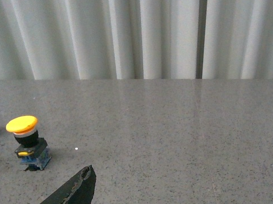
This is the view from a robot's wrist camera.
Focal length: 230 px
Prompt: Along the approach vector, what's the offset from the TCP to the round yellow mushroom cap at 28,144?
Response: 7.3 inches

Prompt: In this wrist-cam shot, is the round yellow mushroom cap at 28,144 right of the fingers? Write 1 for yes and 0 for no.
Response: 0

